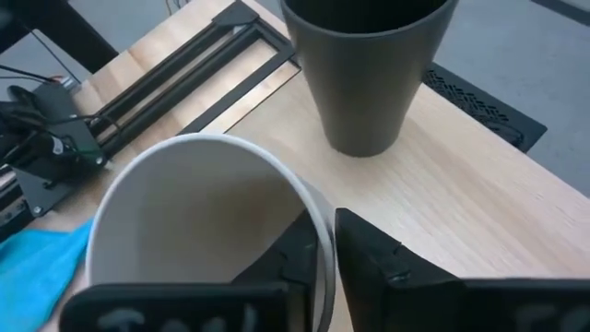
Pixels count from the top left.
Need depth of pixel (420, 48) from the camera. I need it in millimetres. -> roughly 124 mm
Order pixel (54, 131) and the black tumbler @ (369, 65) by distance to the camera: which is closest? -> the black tumbler @ (369, 65)
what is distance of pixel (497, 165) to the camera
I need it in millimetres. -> roughly 210 mm
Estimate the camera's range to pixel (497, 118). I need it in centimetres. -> roughly 65.0 cm
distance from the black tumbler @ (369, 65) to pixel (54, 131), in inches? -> roughly 20.4 in
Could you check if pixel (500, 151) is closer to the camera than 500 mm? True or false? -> true
